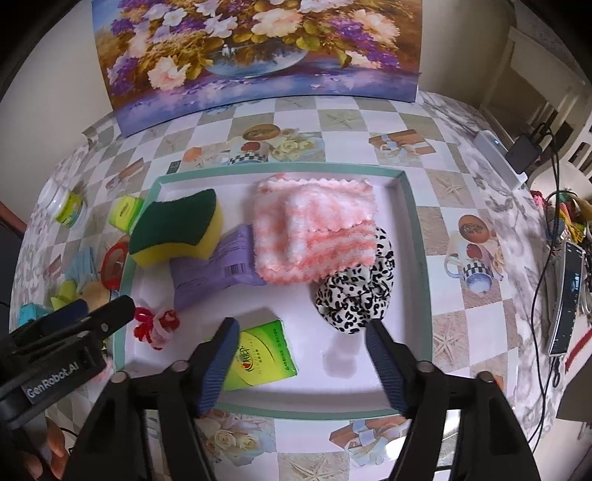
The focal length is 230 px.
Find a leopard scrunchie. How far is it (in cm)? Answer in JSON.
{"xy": [355, 292], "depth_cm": 17.0}
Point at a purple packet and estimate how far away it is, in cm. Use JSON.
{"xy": [218, 270], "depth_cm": 18.8}
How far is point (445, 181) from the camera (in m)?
0.24
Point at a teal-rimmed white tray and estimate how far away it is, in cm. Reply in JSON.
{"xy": [416, 237], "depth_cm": 19.4}
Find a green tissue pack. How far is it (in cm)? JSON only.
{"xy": [263, 355], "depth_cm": 16.2}
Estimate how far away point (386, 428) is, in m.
0.16
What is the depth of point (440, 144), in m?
0.27
